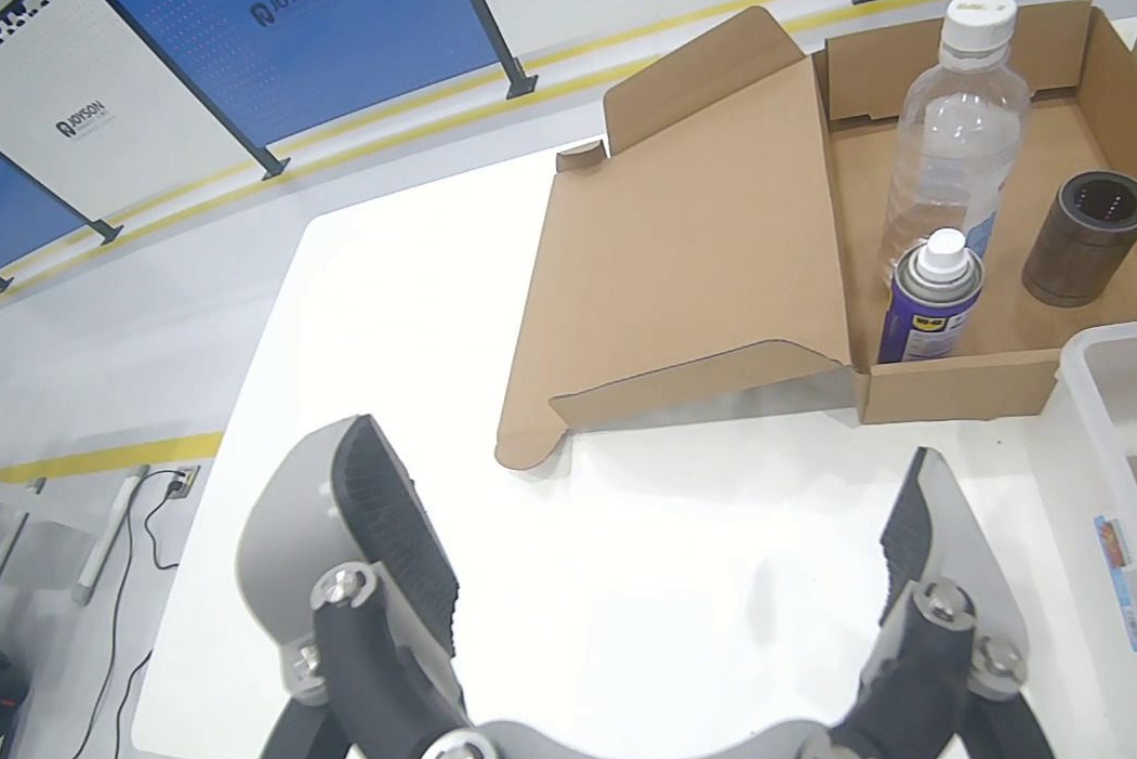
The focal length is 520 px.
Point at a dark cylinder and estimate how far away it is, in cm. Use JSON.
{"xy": [1099, 211], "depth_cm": 30.2}
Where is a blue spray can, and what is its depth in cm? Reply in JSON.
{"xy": [936, 283], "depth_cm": 26.0}
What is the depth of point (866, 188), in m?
0.42
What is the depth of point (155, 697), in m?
0.41
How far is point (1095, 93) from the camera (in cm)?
37.1
